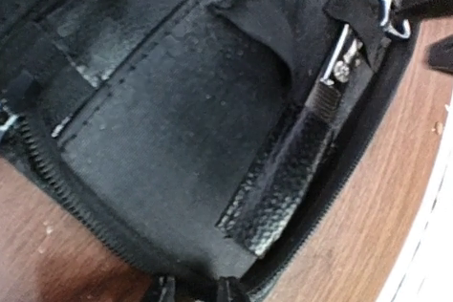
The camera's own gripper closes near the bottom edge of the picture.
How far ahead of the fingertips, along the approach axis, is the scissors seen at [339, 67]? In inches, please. 2.3 inches
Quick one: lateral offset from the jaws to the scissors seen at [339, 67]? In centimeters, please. 5.9 centimeters to the right
